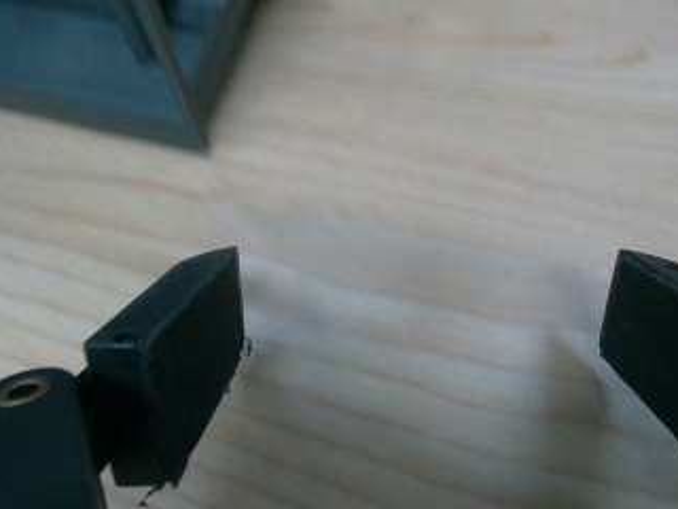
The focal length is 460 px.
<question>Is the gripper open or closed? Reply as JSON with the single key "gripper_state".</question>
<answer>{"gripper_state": "open"}</answer>
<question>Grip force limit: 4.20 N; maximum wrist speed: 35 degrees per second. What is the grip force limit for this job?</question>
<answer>The grip force limit is 4.20 N.</answer>
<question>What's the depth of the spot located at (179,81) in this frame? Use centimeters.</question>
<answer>Close to 12.1 centimetres.</answer>
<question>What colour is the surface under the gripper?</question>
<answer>The surface is a pale, light brown wood colour.</answer>
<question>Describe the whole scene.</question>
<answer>Two dark gripper fingers reach in from the lower left and the right, above a pale surface with wood grain. Part of a blurry, dark blue-grey object with straight edges shows in the top left corner. Soft shadows fall on the bare surface between the fingers.</answer>
